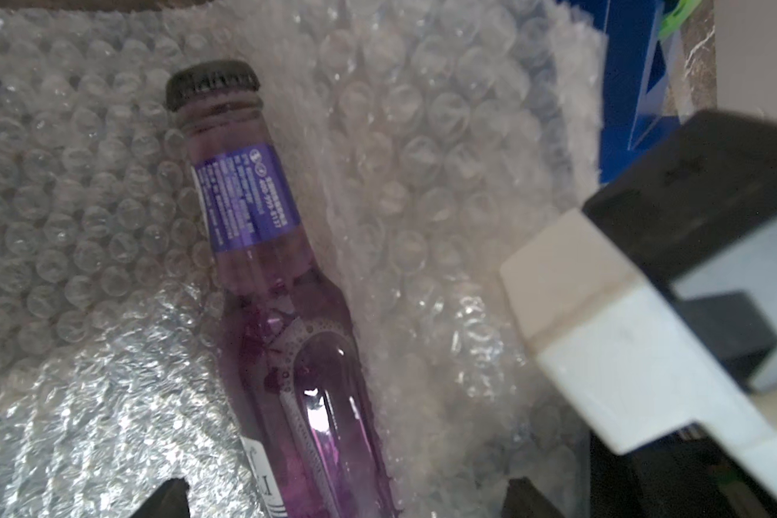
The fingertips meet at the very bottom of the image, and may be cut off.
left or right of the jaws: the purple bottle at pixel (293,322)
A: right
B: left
B
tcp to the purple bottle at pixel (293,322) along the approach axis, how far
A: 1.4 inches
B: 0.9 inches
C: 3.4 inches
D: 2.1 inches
A
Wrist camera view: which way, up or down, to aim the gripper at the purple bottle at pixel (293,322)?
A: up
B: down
A
